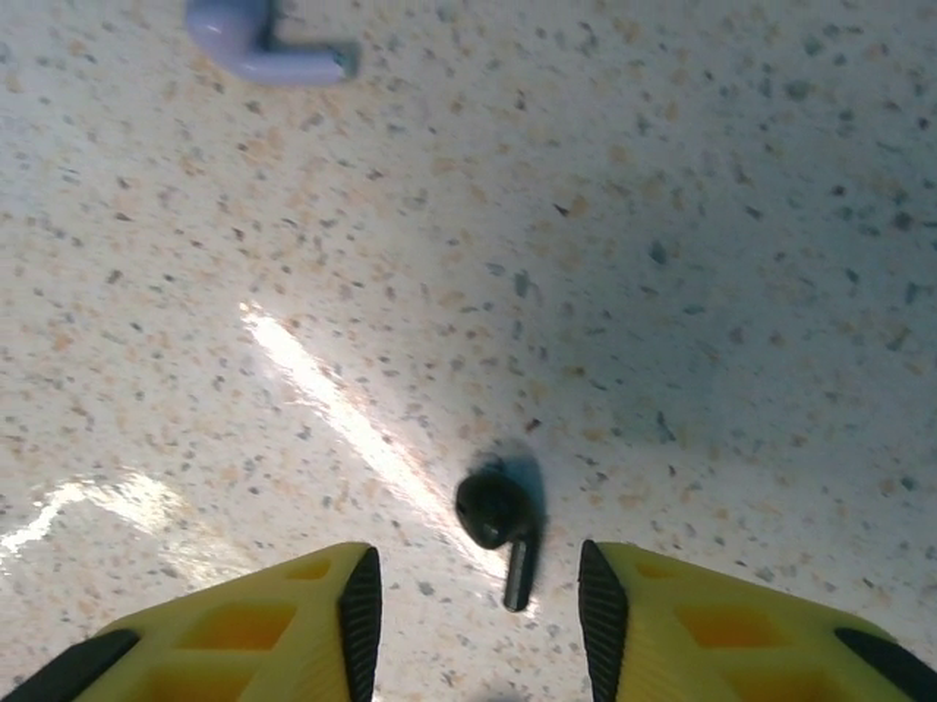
In this photo, is the gripper on the left or the right side of the lavender earbud at column 281, row 66?
1. right
2. left
=> 1
Which side of the image would the lavender earbud at column 281, row 66 move toward on its way to the little black earbud at column 499, row 519, the left or the right?
1. left
2. right
=> 2
To get to the lavender earbud at column 281, row 66, does the little black earbud at column 499, row 519 need to travel up or down in the frame?
1. down
2. up
=> 2
